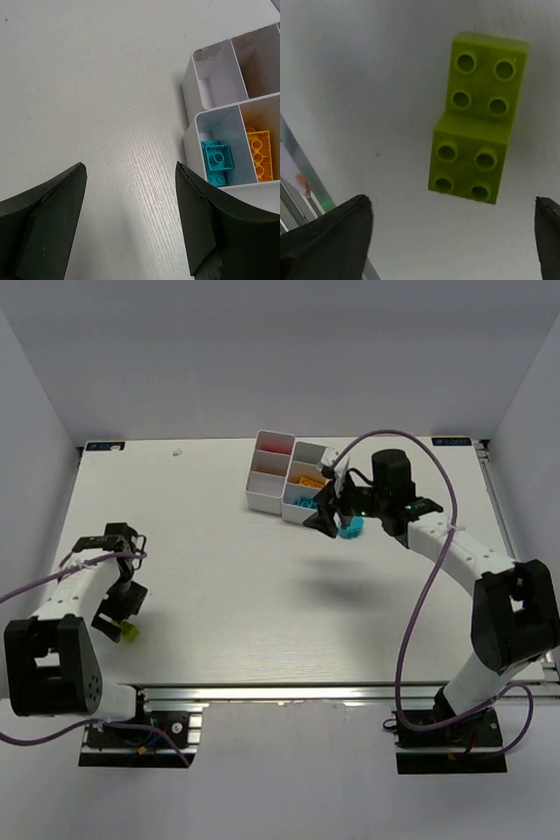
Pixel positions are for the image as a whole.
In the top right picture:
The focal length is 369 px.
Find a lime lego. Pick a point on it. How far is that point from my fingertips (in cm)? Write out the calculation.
Where the fingertips would meet: at (451, 205), depth ≈ 14.9 cm
Lime lego: at (477, 118), depth ≈ 15.9 cm
Forward = object depth − fingertip depth = 15.9 − 14.9 = 1.0 cm
Right of the fingertips ≈ 1.1 cm
Down from the fingertips ≈ -3.6 cm
Straight-line distance = √(forward² + right² + down²) = √(1.0² + 1.1² + (-3.6)²) = 3.9 cm
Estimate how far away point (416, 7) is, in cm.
16.4
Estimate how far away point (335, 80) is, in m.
0.191
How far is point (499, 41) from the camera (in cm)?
15.5
